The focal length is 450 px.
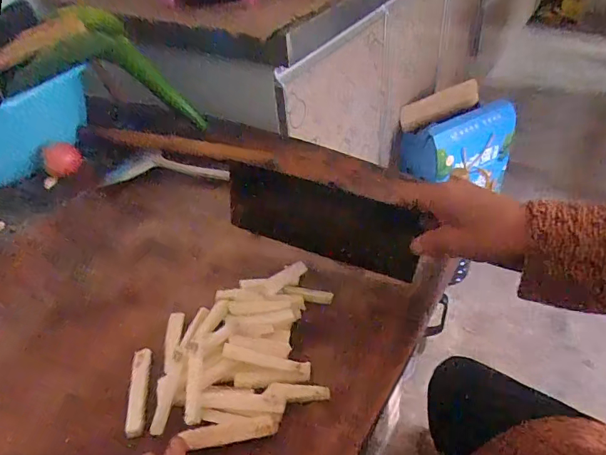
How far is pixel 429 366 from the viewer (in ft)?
3.41

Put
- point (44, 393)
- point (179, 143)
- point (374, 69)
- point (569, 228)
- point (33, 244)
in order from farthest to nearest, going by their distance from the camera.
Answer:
1. point (374, 69)
2. point (179, 143)
3. point (33, 244)
4. point (44, 393)
5. point (569, 228)

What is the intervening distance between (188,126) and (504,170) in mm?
1023

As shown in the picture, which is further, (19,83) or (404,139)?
(404,139)

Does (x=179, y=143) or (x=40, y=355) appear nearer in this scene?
(x=40, y=355)

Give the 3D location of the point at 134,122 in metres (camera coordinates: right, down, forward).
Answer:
(-0.251, -0.157, 0.668)

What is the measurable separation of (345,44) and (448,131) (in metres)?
0.44

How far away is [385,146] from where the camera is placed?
49.37 inches

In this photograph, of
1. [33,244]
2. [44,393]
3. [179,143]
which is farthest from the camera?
[179,143]

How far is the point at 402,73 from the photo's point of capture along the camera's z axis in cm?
106.9

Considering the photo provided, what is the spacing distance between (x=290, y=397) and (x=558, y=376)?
2.950 ft

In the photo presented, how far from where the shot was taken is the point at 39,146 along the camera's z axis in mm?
631

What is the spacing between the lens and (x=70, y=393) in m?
0.40

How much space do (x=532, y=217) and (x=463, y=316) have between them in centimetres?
85.0

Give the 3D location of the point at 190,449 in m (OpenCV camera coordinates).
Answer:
(-0.087, 0.170, 0.343)

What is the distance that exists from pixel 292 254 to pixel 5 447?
0.30m

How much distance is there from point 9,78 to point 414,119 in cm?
96.9

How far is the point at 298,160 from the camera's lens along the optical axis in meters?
0.60

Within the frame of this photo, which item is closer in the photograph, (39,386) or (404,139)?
(39,386)

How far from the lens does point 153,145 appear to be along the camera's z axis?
0.63 m

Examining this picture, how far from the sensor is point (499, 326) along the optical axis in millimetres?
1092

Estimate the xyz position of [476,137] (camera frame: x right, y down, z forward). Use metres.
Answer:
(0.453, -0.235, 1.170)

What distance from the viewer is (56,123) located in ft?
2.10
